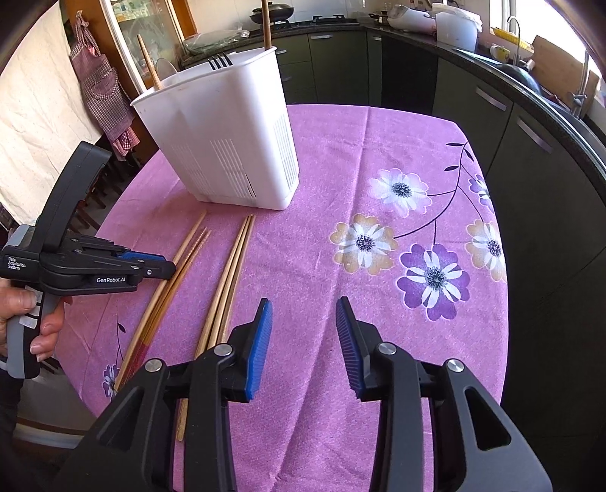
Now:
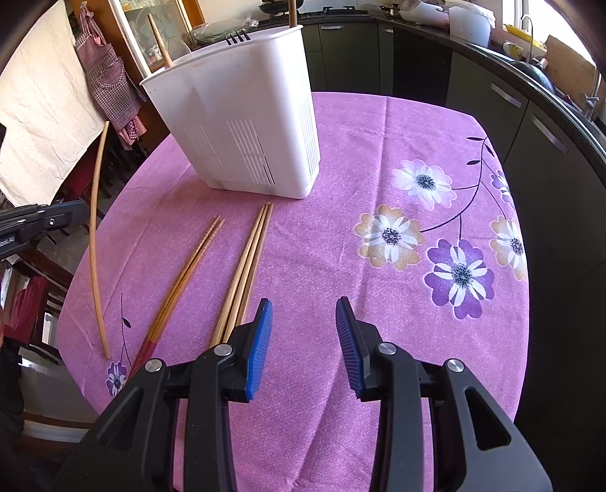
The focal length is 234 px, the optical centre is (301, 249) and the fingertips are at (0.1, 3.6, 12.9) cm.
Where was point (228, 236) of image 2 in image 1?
[214, 246]
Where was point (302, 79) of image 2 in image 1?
[276, 99]
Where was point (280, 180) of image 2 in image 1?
[260, 194]
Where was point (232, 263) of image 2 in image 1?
[217, 271]
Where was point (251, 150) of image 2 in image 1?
[233, 166]
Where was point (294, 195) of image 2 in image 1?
[274, 207]
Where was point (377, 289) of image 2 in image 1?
[350, 293]
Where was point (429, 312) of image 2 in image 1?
[401, 315]
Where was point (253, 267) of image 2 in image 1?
[236, 274]
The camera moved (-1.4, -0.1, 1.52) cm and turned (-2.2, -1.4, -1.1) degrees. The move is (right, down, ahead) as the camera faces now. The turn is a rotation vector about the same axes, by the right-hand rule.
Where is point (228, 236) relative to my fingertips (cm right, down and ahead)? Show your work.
Match in image 1: (214, 246)
Lens distortion: small
With the camera's turn undone = (214, 246) rotated by (2.2, 1.4, 1.1) degrees = (220, 235)
Shift in x = 220 − 228 = -8 px, too small to triangulate
Depth ≈ 22.3 cm
Right of the camera ≈ -7.2 cm
Down from the camera ≈ -1.3 cm
Offset = (right, down, depth) − fingertips = (-7.2, -1.3, 22.3) − (0.1, 3.6, 12.9) = (-7.3, -4.9, 9.4) cm
Would the fingertips close on that exact spot? no
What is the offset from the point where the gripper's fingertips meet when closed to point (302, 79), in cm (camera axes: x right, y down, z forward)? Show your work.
Match in image 1: (276, 99)
Lens distortion: too large to triangulate
Depth ≈ 14.0 cm
Right of the camera ≈ 0.1 cm
Down from the camera ≈ -12.7 cm
Offset = (right, down, depth) − fingertips = (0.1, -12.7, 14.0) − (0.1, 3.6, 12.9) = (0.0, -16.3, 1.1) cm
Would the fingertips close on that exact spot? no
